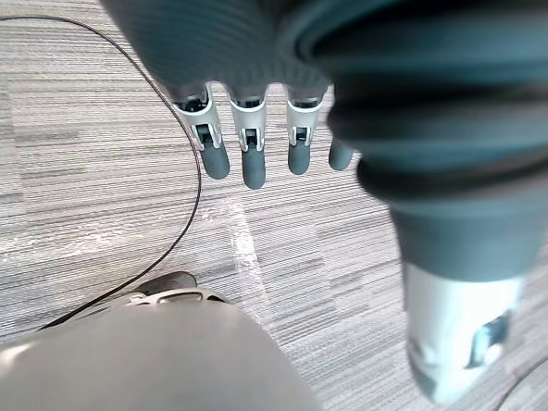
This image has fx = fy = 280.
What is the distance between the camera and pixel (x=471, y=266)? Round it. 0.05 meters
What is the distance between the camera and pixel (x=406, y=284)? Round it. 0.07 meters
What is the distance between the camera and pixel (x=43, y=91)? Round it. 0.49 meters
What is the distance between the camera and pixel (x=527, y=312)? Round it. 1.01 meters
